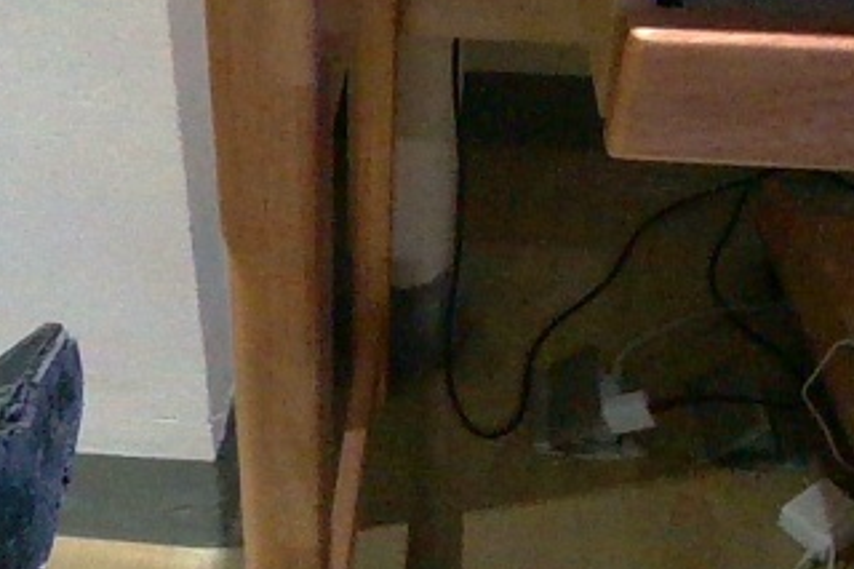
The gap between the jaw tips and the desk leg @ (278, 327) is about 0.331 m.
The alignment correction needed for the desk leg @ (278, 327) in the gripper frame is 0.059 m to the left and 0.203 m down.
